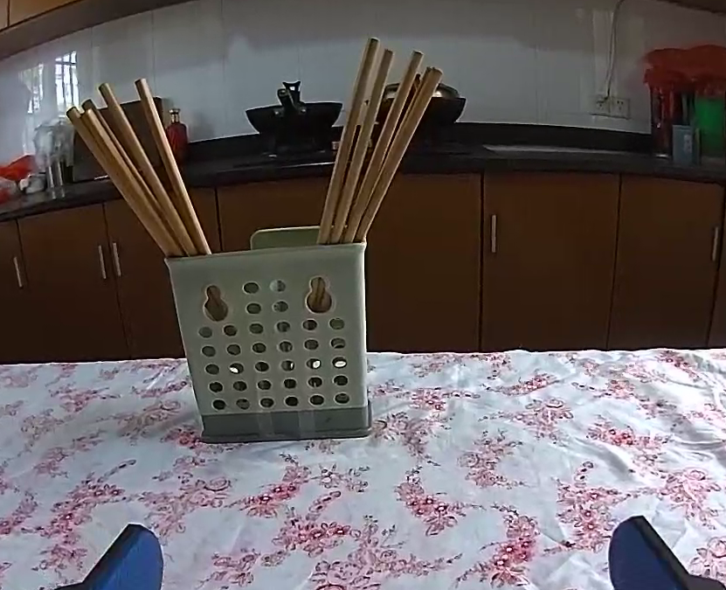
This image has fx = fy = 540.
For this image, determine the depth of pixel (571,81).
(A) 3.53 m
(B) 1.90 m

B

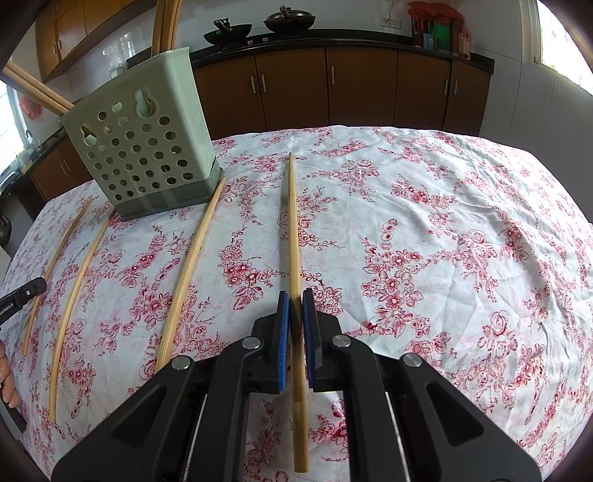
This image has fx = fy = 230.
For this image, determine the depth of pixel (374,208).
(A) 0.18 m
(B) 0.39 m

A

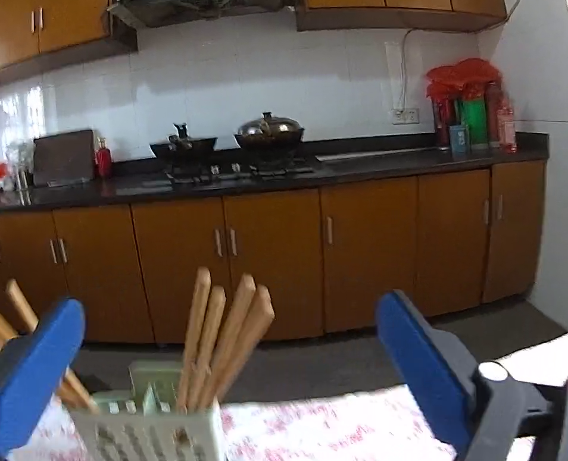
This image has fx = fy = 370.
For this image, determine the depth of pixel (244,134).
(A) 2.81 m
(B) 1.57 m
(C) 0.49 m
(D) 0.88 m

B

